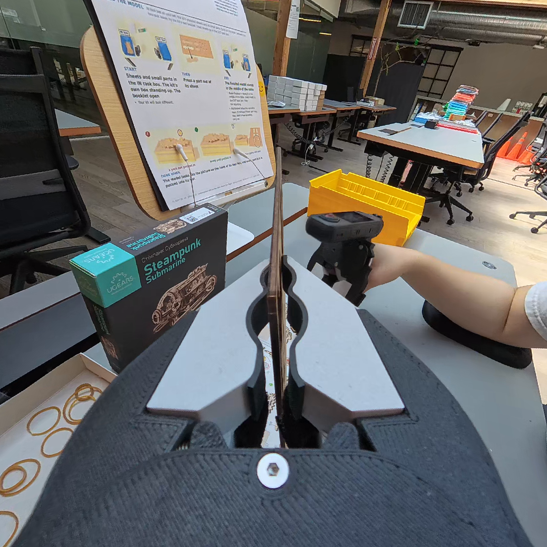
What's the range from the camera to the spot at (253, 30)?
514.4 centimeters.
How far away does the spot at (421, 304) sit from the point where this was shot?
It's about 54.5 centimeters away.
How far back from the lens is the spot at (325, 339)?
Roughly 8.2 centimeters.
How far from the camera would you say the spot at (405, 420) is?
6.0 centimeters, roughly.
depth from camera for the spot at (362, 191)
86.9 centimeters.
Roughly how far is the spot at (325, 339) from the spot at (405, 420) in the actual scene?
Straight line: 3.0 centimeters.
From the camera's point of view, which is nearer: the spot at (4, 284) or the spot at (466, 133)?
Looks like the spot at (4, 284).
